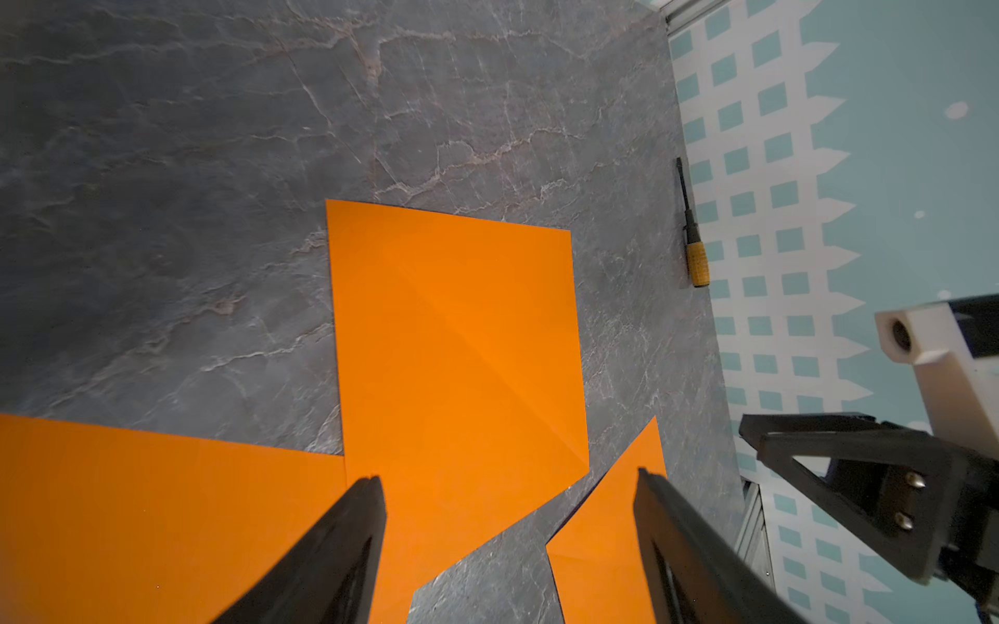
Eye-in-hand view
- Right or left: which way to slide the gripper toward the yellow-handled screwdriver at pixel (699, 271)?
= right
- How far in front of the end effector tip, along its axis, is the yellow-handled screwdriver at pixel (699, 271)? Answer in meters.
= 0.360
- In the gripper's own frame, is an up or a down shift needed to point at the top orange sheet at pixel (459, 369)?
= down
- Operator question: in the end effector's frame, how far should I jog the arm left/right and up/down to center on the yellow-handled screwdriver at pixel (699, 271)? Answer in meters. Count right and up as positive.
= (0.253, -0.083)
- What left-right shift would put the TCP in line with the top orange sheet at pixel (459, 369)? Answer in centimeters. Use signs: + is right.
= -2.7
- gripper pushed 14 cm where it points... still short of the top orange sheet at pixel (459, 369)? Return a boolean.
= False
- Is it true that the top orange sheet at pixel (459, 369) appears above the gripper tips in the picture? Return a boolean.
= True
